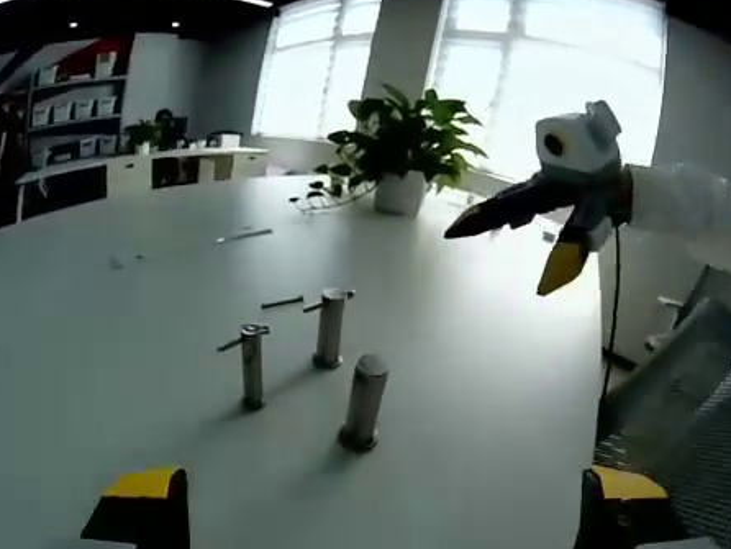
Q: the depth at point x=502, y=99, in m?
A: The camera is 2.196 meters from point x=502, y=99.
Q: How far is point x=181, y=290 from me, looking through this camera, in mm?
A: Its depth is about 365 millimeters.
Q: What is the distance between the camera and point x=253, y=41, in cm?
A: It's 375.2 centimeters away.
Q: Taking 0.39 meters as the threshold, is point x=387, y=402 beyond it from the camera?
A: No.
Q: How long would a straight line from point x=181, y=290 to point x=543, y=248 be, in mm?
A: About 945 millimeters apart.
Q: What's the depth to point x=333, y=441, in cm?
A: Close to 20.9 centimeters.
